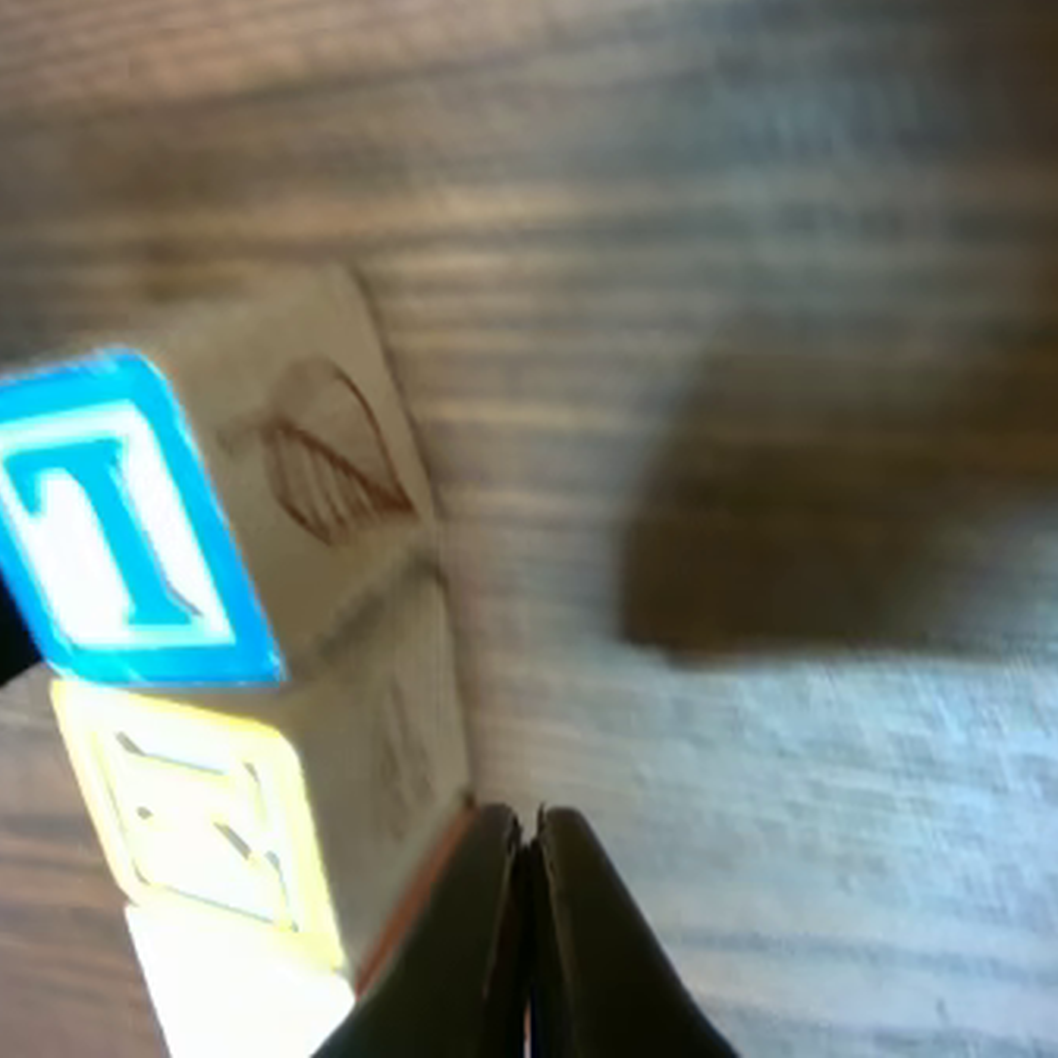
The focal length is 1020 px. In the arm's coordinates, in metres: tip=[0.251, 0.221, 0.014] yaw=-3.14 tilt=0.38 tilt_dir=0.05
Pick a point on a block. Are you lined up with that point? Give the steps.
Block: pixel (186, 463)
Spot straight below the gripper: (602, 710)
Offset right in the image ≈ -0.028 m
Offset up in the image ≈ 0.038 m
Image right, in the arm's axes = (cos(yaw), sin(yaw)) = (cos(-3.14), sin(-3.14)) = (-1.000, -0.002)
Image up, in the arm's axes = (-sin(yaw), cos(yaw)) = (0.002, -1.000)
Move = offset right × image right + offset up × image up = -0.028 × (-1.000, -0.002) + 0.038 × (0.002, -1.000) = (0.028, -0.038) m
Target = tip + move = (0.251, 0.221) + (0.028, -0.038) = (0.279, 0.183) m
Distance to move = √(0.028² + (-0.038)²) = 0.047 m
Lined up (within 0.02 m)? 0.047 ≥ 0.02, so no
